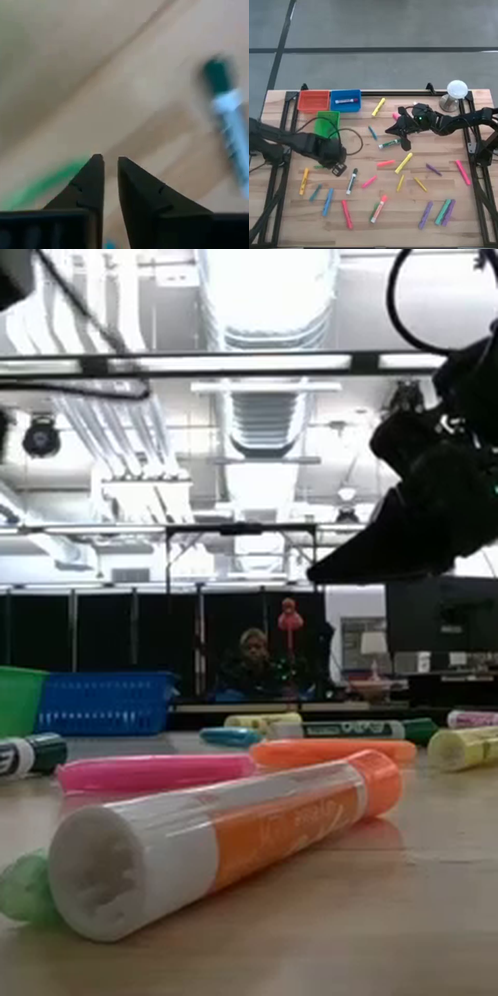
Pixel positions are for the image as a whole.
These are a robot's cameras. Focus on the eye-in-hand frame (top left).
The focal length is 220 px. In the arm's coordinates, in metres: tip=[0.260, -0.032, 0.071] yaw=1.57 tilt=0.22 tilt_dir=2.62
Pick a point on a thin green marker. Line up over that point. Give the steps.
Thin green marker: pixel (42, 183)
Where the gripper would land: (95, 136)
Offset right in the picture ≈ -0.043 m
Offset up in the picture ≈ -0.039 m
Picture right, in the arm's axes = (cos(yaw), sin(yaw)) = (cos(1.57), sin(1.57)) = (0.001, 1.000)
Picture up, in the arm's axes = (-sin(yaw), cos(yaw)) = (-1.000, 0.001)
Move = offset right * picture right + offset up * picture up = -0.043 * (0.001, 1.000) + (-0.039) * (-1.000, 0.001) = (0.039, -0.043) m
Target = tip + move = (0.260, -0.032) + (0.039, -0.043) = (0.299, -0.075) m
Length of the move = sqrt(0.039^2 + (-0.043)^2) = 0.058 m
Already lined up (within 0.02 m)? 0.058 >= 0.02, so no
